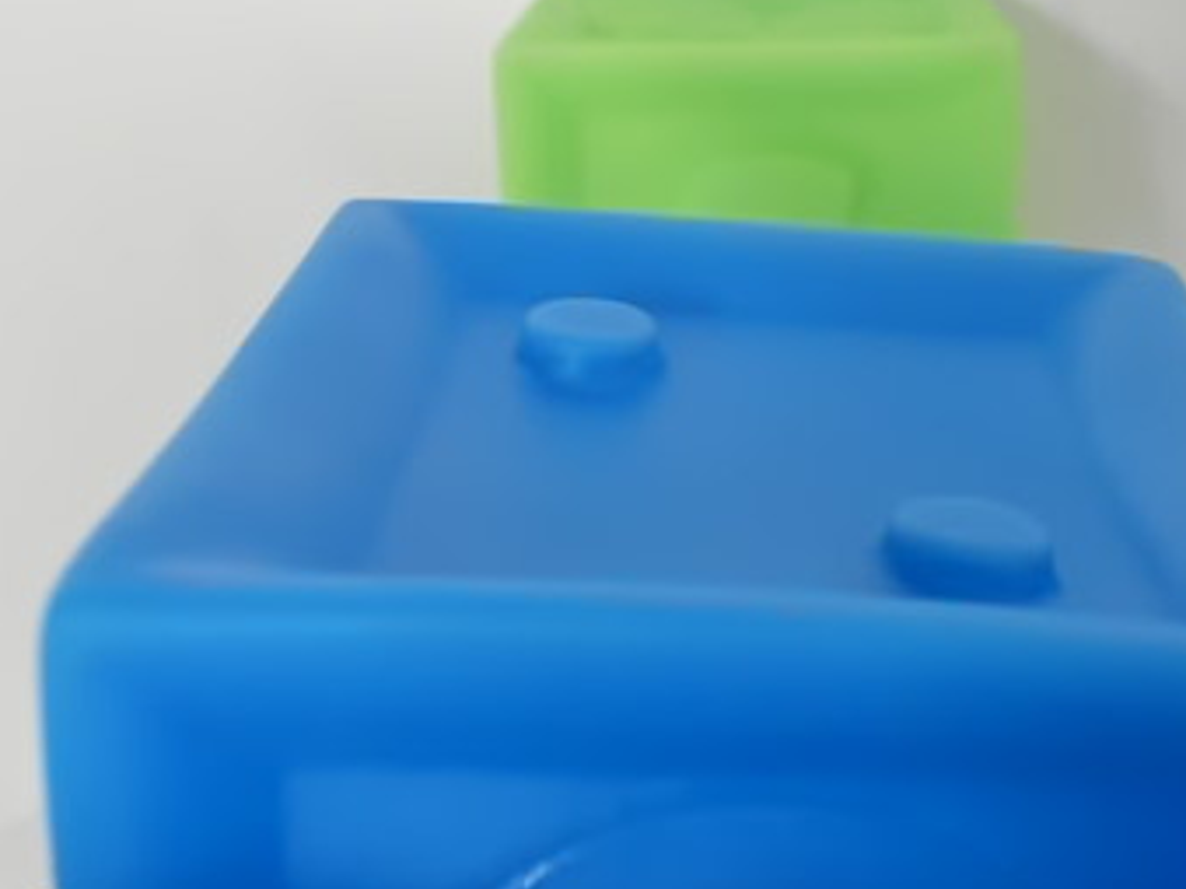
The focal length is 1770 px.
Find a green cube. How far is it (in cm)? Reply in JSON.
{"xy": [792, 92], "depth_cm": 18.8}
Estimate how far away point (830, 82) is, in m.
0.187
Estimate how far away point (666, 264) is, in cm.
10.5
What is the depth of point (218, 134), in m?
0.236
